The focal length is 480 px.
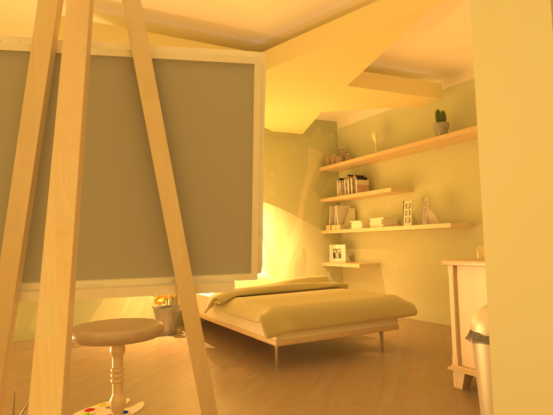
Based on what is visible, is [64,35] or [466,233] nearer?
[64,35]

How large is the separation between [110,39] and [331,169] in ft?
11.3

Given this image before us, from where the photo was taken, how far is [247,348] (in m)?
3.90

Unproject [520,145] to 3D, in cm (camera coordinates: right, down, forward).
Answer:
(92, -23, 183)

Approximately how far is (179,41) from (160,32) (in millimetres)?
231

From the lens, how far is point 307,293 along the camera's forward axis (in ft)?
12.9

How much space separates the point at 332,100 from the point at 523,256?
9.84ft

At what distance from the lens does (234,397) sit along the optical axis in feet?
8.81

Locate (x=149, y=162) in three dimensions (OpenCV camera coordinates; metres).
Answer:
(-0.38, -0.13, 1.46)

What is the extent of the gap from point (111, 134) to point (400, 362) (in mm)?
2667

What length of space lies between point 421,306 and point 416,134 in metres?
1.79

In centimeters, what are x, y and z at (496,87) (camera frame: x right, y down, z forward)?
(88, -48, 193)

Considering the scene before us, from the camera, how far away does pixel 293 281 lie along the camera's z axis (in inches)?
175

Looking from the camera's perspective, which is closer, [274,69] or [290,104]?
[274,69]

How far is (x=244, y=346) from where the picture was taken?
3987 mm

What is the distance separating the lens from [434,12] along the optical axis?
335 cm

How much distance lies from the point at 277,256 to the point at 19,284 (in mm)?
4516

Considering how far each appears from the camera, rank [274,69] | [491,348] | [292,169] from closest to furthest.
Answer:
[491,348] → [274,69] → [292,169]

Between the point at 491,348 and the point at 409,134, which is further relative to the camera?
the point at 409,134

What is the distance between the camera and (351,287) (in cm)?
607

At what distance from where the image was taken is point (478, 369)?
2.21 m

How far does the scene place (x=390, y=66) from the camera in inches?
172

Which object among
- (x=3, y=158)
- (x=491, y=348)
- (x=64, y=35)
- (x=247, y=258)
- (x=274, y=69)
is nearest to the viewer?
(x=64, y=35)
